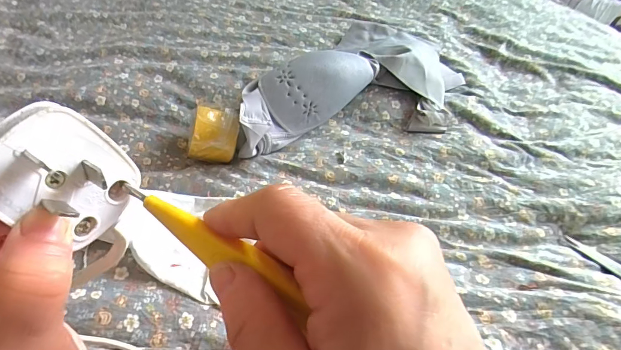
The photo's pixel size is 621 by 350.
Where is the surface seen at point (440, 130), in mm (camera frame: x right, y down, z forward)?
(162, -55, 497)

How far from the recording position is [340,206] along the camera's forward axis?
16.32 inches

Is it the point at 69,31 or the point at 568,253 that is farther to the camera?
the point at 69,31

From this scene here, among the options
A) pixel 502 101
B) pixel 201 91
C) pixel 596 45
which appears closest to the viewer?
pixel 201 91

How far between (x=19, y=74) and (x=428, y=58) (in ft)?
1.795

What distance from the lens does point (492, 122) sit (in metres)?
0.503

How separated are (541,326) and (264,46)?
488mm

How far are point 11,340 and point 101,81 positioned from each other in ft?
1.456

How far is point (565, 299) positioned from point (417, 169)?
0.185 metres

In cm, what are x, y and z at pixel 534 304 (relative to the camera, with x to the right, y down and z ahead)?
(19.2, 11.1, 34.3)

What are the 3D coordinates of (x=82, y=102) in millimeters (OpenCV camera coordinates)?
(-280, -90, 473)

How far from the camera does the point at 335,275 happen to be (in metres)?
0.105

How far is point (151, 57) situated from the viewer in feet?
1.817

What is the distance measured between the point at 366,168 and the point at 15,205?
0.354m

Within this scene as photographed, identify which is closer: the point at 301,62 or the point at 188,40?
the point at 301,62

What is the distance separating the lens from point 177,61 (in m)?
0.551

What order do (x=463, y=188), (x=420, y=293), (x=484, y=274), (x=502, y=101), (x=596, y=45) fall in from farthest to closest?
(x=596, y=45)
(x=502, y=101)
(x=463, y=188)
(x=484, y=274)
(x=420, y=293)

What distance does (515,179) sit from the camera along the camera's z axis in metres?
0.454

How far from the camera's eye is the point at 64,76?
50.5 cm

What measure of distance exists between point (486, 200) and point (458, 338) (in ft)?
1.154

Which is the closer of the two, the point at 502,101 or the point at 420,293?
the point at 420,293

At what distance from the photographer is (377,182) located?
439mm

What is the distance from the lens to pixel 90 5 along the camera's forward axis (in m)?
0.674
